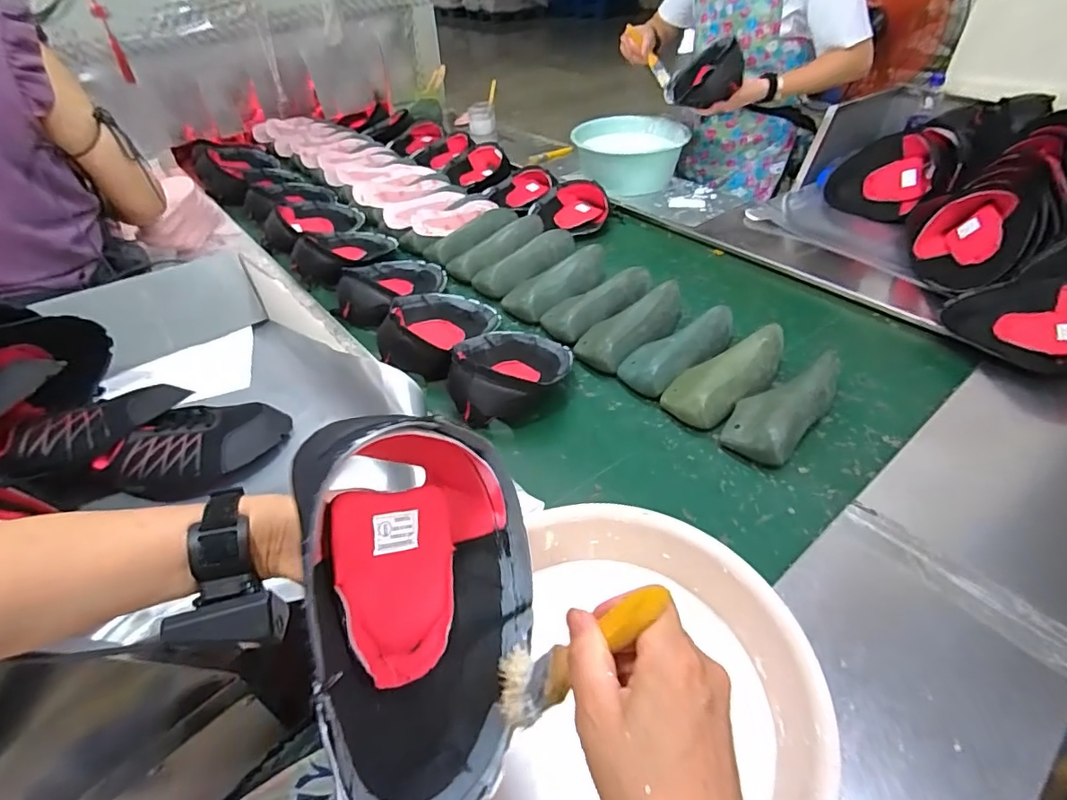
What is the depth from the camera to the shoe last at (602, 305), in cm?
100.8
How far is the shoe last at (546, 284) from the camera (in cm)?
105.0
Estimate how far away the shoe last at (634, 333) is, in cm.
95.2
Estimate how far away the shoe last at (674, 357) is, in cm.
89.7
